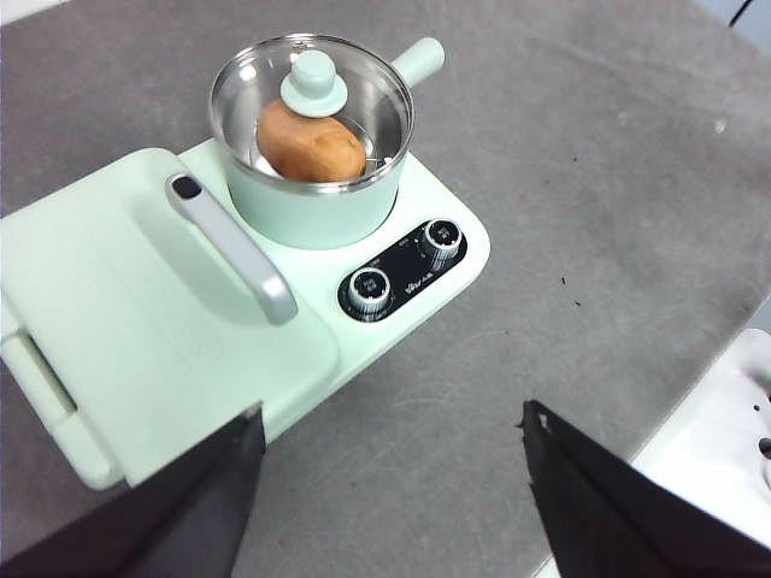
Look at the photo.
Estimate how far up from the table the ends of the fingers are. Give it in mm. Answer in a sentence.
The tips are 347 millimeters up.
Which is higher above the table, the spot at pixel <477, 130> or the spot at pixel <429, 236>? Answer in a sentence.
It's the spot at pixel <429, 236>.
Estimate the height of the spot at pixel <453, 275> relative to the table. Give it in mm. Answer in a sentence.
Its height is 57 millimeters.
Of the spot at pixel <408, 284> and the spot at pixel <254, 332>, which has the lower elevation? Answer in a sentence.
The spot at pixel <408, 284> is lower.
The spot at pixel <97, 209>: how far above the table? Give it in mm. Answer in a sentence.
Its height is 90 millimeters.
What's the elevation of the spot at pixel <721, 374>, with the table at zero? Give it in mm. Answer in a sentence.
It's 0 millimeters up.
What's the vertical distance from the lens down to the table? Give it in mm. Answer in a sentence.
The camera is at 469 millimeters.
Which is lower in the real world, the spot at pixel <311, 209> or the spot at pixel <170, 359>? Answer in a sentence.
The spot at pixel <170, 359> is lower.
